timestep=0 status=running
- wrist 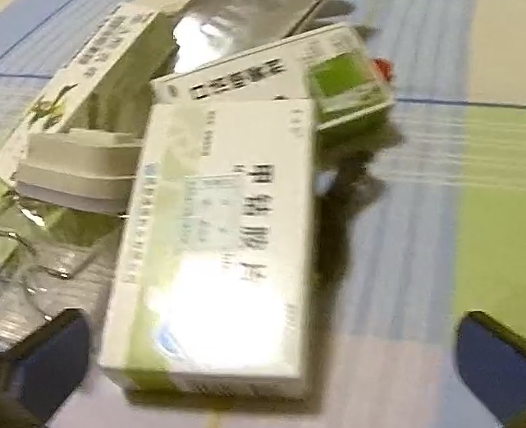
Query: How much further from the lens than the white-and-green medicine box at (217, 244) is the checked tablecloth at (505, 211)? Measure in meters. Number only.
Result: 0.050
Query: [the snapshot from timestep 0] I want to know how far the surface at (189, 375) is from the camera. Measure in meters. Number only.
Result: 0.202
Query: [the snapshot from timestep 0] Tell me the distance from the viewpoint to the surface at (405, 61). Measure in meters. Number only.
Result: 0.383
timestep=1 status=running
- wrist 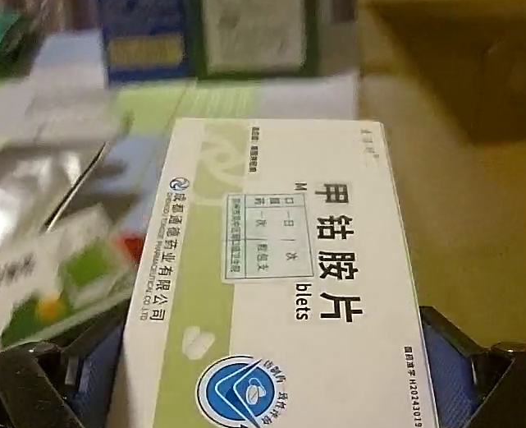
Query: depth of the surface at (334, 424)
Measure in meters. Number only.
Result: 0.108
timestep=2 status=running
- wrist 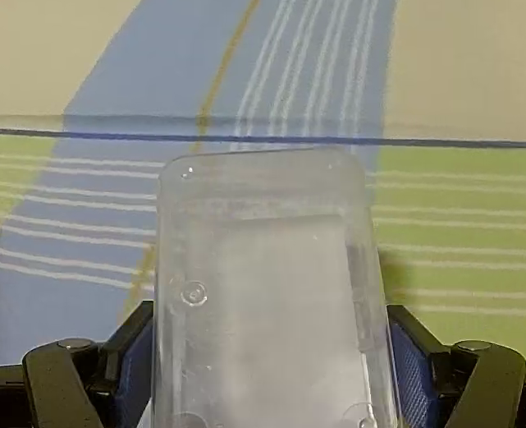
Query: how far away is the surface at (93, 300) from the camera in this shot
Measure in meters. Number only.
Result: 0.204
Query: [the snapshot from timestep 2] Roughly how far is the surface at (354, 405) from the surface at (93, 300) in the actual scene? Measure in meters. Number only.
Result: 0.115
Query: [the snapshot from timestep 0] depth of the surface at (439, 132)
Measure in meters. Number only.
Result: 0.325
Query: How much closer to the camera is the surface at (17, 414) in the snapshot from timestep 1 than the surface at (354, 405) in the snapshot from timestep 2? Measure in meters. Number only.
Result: 0.043
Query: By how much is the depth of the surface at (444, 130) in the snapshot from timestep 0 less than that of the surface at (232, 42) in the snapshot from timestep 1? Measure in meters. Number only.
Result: 0.249
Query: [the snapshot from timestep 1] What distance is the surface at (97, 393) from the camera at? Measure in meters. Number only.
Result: 0.106
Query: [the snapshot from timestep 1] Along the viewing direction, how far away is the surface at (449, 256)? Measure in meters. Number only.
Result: 0.249
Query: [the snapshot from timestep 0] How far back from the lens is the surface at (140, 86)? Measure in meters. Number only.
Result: 0.333
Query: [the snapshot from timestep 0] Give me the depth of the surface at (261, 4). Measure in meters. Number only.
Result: 0.357
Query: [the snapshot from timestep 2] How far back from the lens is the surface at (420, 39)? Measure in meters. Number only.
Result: 0.275
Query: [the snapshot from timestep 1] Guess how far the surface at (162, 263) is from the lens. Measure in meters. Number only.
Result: 0.138
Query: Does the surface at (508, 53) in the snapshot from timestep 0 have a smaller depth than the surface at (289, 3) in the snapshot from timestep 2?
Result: nope
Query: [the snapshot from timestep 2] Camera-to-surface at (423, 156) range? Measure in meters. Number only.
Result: 0.226
